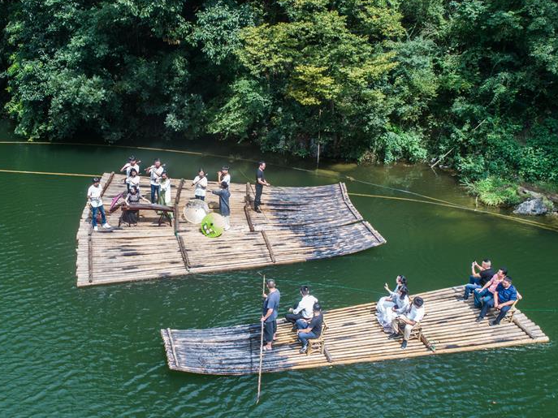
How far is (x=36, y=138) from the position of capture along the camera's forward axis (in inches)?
1185

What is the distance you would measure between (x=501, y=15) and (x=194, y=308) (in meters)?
19.1

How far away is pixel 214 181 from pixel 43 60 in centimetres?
1190

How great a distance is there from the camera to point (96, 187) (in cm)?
1770

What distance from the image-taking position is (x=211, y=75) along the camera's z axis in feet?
94.0

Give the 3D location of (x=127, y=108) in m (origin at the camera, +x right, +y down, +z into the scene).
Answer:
(-8.41, -5.57, 30.41)

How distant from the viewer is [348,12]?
86.1 ft

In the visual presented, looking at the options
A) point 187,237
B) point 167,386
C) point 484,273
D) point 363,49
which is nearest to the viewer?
point 167,386

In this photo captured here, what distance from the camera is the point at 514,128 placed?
25.8m

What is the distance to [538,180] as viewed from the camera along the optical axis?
2448cm

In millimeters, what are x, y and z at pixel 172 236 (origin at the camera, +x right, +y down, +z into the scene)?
(-3509, 906, 18343)

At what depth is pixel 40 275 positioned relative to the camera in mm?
16710

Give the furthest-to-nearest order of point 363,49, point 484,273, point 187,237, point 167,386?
1. point 363,49
2. point 187,237
3. point 484,273
4. point 167,386

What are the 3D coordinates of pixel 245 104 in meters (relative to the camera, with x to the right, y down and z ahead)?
(-1.58, -4.94, 26.16)

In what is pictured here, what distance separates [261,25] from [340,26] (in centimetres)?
398

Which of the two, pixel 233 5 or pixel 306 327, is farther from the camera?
pixel 233 5

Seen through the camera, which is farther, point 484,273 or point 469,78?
point 469,78

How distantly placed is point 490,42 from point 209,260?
1830 centimetres

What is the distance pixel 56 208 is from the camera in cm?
2133

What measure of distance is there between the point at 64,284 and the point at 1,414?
16.7 ft

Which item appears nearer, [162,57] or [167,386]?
[167,386]

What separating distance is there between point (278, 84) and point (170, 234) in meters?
11.2

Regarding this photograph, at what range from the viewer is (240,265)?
57.3 feet
